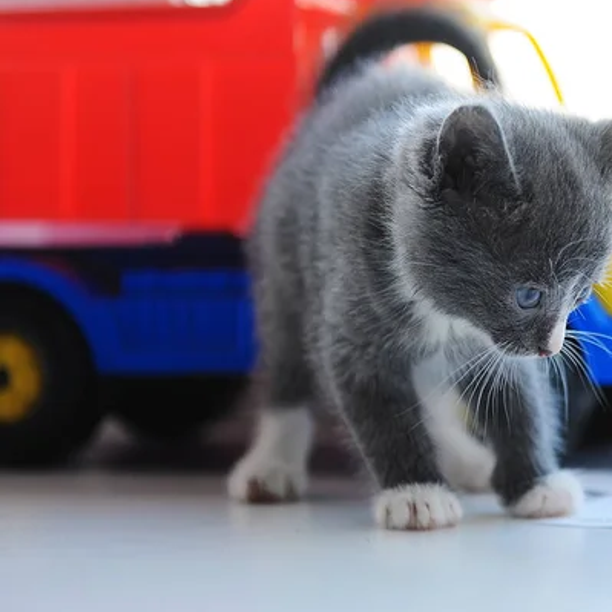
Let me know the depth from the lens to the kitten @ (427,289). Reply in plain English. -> Relative to the camera, the kitten @ (427,289) sits at a depth of 59 cm.
